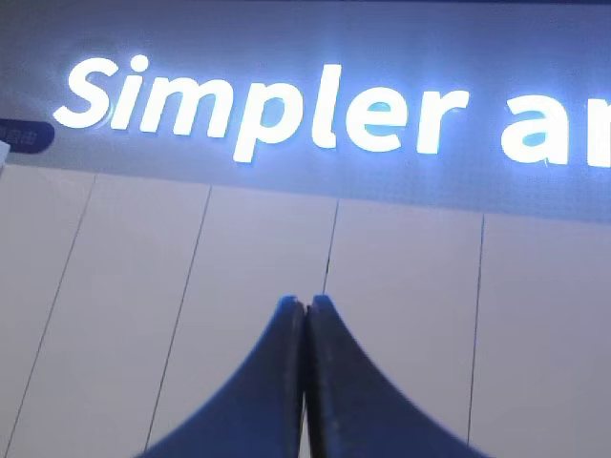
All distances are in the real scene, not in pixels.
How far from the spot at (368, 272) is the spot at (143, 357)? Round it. 2 ft.
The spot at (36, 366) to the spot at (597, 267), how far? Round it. 5 ft.
